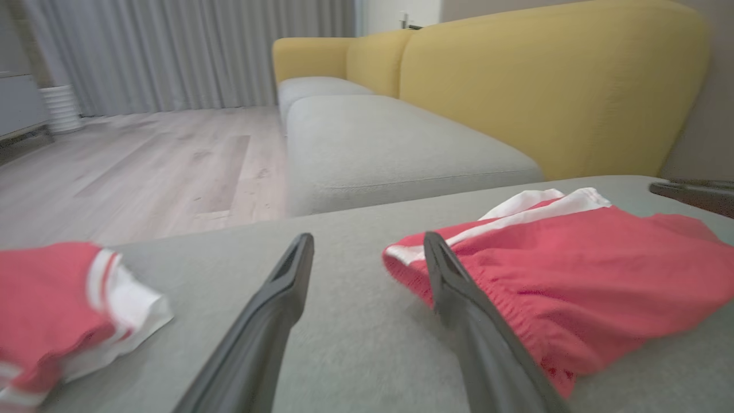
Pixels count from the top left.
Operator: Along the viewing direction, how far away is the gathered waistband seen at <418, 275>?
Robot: Approximately 17.8 cm
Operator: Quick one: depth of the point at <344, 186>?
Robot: Approximately 51.4 cm
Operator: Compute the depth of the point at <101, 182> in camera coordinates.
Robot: Approximately 136.1 cm
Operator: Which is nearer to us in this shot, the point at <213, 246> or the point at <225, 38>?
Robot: The point at <213, 246>
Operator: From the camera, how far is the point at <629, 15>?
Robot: Approximately 50.9 cm
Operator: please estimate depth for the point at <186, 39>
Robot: Approximately 278.6 cm
